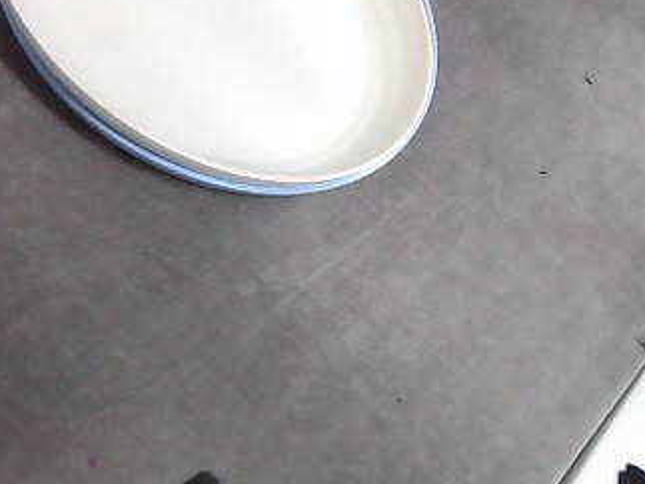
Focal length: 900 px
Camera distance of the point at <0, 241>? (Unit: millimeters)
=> 349 millimeters
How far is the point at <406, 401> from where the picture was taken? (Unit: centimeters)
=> 39.0 centimeters
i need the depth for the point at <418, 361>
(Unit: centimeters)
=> 40.0 centimeters
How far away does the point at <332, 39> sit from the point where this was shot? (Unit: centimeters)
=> 45.1 centimeters
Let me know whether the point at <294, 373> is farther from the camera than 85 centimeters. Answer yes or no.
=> no
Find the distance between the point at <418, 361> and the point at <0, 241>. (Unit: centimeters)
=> 17.6 centimeters
